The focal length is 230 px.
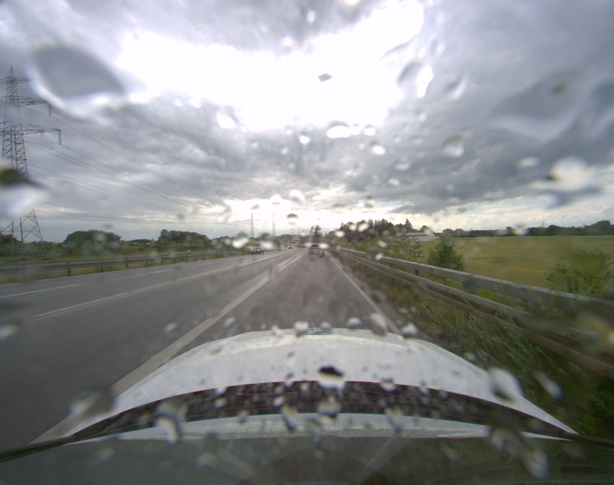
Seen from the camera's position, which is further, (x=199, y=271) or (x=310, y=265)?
(x=310, y=265)

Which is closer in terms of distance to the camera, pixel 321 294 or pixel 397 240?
pixel 321 294

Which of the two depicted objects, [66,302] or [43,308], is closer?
[43,308]

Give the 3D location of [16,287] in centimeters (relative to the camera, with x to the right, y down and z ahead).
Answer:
(-1144, 179, 893)

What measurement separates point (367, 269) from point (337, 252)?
16.6 metres

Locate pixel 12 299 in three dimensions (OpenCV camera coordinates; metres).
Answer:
(-8.97, 1.72, 6.89)

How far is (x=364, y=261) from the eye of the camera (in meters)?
10.9

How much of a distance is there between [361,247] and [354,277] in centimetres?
4243

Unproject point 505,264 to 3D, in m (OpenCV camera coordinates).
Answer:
(32.90, 3.97, 38.90)

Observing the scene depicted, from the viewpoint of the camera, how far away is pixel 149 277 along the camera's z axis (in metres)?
11.1

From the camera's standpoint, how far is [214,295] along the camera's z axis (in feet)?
22.1

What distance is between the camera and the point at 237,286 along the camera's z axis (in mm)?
8268

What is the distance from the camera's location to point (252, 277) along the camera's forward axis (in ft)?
33.8

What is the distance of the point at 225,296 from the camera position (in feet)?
21.8

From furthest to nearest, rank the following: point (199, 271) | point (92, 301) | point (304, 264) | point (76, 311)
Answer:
point (304, 264) > point (199, 271) > point (92, 301) > point (76, 311)

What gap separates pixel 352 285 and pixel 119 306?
6.61m

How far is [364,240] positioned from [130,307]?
50.5m

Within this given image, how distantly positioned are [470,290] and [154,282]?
433 inches

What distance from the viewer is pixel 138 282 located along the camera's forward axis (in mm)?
9839

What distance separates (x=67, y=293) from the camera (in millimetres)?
7554

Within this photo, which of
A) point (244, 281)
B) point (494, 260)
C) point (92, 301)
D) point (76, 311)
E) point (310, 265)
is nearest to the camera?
point (76, 311)

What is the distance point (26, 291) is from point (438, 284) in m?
12.8

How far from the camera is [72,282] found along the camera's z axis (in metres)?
10.1
